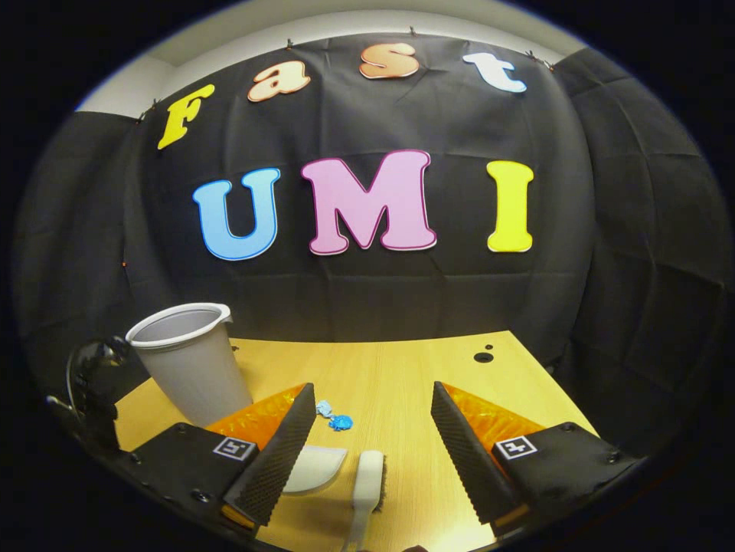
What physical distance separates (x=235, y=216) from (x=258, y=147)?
0.849 feet

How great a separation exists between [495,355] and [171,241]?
120.7 cm

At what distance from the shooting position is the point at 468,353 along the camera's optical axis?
2.138 ft

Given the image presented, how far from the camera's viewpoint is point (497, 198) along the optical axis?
0.609m

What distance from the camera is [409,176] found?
24.05 inches

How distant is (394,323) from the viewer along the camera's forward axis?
2.462 ft

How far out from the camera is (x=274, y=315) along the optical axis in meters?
0.765

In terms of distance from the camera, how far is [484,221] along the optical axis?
63.6 cm

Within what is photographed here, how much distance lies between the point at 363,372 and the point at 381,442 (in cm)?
26.2

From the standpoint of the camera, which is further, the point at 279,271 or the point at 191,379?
the point at 279,271

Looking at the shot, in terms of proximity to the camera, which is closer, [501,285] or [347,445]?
[347,445]

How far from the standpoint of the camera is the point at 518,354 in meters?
0.595

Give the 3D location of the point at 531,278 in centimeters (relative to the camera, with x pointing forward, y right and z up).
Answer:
(67.3, 53.8, -0.6)

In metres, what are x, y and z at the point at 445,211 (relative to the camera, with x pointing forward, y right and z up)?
(0.638, 0.216, 0.206)

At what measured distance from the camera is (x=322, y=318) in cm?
76.0

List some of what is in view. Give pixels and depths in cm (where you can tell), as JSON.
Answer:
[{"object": "trash", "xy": [335, 421], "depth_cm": 40.7}, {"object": "broom", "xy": [367, 482]}, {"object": "bin", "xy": [192, 368], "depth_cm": 31.2}]

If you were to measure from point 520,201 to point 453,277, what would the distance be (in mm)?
347
